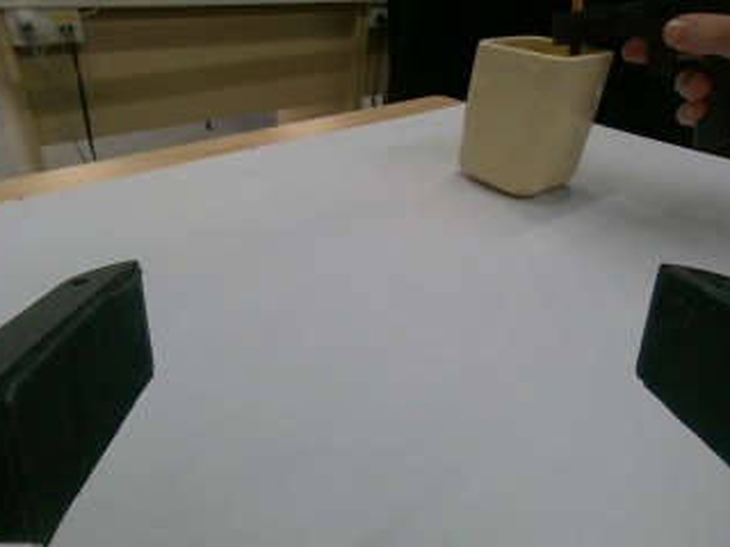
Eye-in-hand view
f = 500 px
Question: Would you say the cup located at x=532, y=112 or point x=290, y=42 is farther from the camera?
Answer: Point x=290, y=42.

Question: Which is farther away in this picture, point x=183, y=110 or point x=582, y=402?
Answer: Point x=183, y=110.

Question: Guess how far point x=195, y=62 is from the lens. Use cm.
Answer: 153.5 centimetres.

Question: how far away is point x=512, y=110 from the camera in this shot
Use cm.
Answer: 38.4 centimetres.

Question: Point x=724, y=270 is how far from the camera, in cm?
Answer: 34.4 centimetres.

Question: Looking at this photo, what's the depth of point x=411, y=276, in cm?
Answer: 31.0 centimetres.

